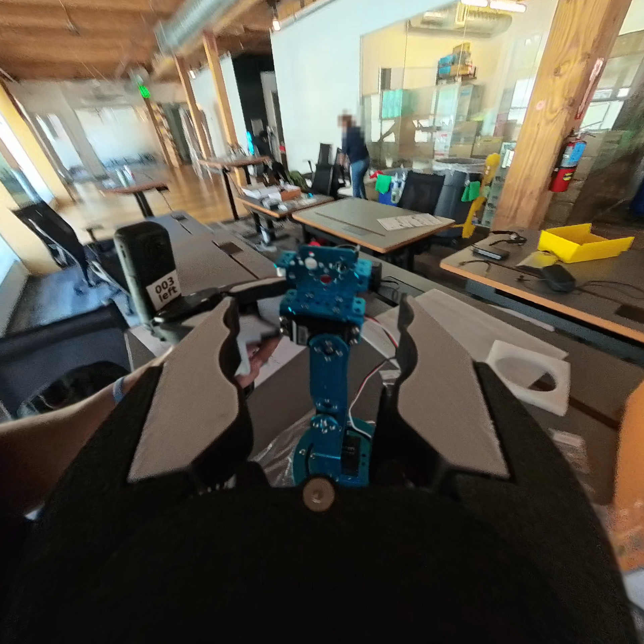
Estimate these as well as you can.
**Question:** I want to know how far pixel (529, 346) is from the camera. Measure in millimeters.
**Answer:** 539 mm

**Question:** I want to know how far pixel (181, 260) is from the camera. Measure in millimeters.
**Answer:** 1875 mm

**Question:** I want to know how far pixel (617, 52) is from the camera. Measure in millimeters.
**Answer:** 2391 mm

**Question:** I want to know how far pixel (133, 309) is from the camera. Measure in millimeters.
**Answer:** 2657 mm

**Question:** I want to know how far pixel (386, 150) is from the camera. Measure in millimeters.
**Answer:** 4702 mm

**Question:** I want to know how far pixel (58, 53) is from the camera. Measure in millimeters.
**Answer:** 4800 mm

